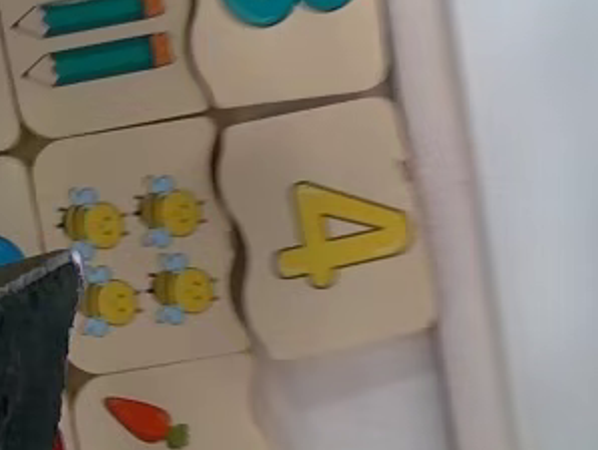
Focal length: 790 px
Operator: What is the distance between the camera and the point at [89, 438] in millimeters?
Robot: 118 millimetres
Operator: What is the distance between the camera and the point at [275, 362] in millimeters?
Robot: 119 millimetres
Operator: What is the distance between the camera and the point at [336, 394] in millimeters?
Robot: 121 millimetres
